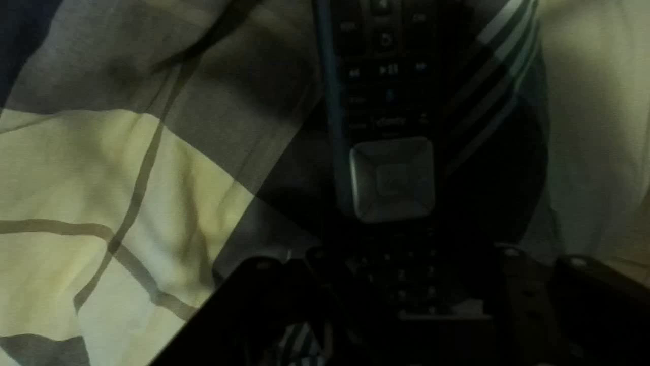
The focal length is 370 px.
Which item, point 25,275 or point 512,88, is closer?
point 512,88

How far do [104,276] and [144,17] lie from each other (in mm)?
144

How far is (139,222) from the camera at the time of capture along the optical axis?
0.208m

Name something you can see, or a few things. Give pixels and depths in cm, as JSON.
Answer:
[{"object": "remote", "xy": [388, 107], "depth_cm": 13.7}, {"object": "plaid blanket", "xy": [152, 177], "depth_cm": 20.3}]

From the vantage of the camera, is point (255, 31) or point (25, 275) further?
point (25, 275)

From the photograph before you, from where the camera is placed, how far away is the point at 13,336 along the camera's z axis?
22.8 cm

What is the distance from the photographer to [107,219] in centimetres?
21.4

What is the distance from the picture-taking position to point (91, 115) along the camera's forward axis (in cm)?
18.2

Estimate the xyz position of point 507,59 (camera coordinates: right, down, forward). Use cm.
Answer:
(8.0, -5.6, 16.6)

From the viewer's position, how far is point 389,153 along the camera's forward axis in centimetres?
14.2

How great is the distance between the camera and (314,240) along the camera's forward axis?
0.207 meters

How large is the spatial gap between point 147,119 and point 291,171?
0.082 meters

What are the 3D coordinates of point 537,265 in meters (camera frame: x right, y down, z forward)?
(0.070, 0.027, 0.124)

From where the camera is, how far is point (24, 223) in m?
0.201

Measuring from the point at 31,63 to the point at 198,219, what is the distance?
0.101 m

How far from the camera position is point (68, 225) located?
21.3 centimetres

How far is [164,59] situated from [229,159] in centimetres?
5.7

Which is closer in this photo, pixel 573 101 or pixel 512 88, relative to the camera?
pixel 512 88
